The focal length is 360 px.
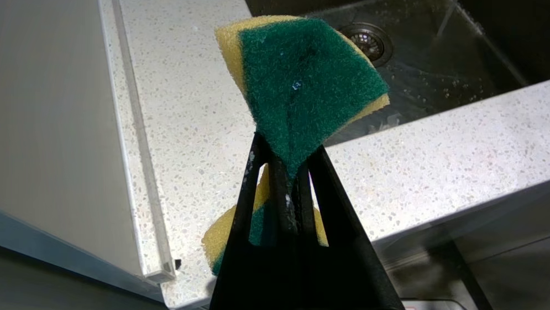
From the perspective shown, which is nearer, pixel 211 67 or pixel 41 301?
pixel 41 301

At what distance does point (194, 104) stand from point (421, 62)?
0.537m

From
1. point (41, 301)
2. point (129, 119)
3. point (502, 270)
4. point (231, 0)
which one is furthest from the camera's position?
point (502, 270)

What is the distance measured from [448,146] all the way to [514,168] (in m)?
0.066

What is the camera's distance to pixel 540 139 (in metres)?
0.383

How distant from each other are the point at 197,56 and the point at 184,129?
8.8cm

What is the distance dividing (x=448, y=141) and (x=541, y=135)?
0.103m

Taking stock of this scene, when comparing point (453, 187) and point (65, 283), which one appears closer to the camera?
point (65, 283)

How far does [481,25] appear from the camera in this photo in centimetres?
75.6

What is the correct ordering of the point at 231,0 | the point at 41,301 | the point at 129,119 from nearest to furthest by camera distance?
the point at 41,301
the point at 129,119
the point at 231,0

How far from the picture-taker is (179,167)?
32.3 cm

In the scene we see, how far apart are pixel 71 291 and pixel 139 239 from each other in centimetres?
6.6

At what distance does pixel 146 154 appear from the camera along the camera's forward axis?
12.45 inches

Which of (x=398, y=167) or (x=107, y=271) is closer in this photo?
(x=107, y=271)

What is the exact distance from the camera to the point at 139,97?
0.348 m

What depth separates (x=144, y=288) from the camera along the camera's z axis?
0.888 ft

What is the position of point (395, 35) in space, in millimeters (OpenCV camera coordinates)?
(245, -243, 745)

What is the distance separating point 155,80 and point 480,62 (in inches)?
25.54

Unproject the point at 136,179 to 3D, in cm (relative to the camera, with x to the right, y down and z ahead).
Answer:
(-11.7, 2.1, 29.6)

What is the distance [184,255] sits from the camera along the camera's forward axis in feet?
0.964

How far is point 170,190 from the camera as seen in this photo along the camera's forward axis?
0.314 m

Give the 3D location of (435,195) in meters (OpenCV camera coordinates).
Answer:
(0.147, 0.037, 0.339)

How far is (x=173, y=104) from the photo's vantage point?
13.71 inches
